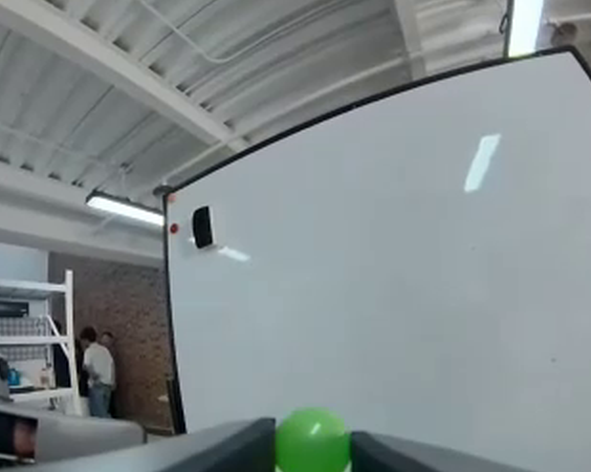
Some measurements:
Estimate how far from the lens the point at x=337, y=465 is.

Seen from the camera, the point at x=337, y=465 lies at a depth of 91 millimeters.

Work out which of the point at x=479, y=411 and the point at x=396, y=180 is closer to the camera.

The point at x=479, y=411 and the point at x=396, y=180 differ in depth, and the closer of them is the point at x=479, y=411.

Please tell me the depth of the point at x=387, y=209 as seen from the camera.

The range from the camera to the point at x=387, y=209 is 596 millimeters.

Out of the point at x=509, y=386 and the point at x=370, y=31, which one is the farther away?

Comparing the point at x=370, y=31 and the point at x=509, y=386, the more distant object is the point at x=370, y=31.

